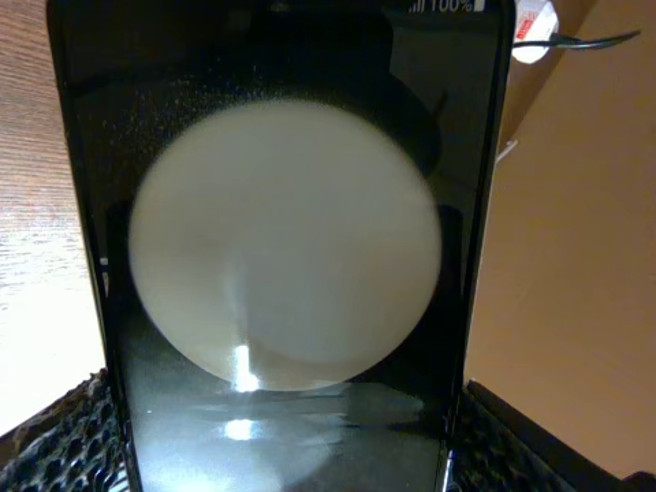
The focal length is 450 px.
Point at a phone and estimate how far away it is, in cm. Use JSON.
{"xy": [164, 62], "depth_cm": 7.6}
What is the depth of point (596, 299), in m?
0.730
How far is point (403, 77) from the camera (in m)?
0.077
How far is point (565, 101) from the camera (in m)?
0.743
